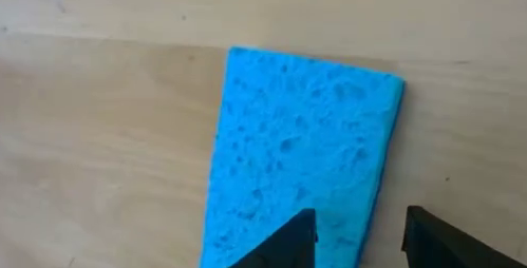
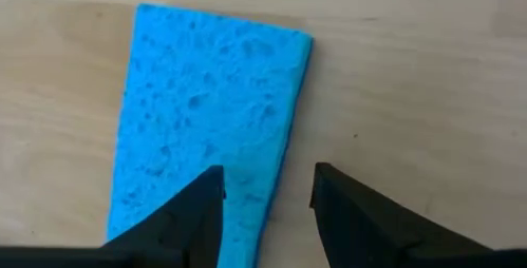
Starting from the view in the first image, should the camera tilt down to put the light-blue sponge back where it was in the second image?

yes

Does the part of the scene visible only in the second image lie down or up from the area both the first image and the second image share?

down

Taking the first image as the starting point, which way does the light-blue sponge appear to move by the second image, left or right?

left

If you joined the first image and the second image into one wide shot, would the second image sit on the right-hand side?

yes

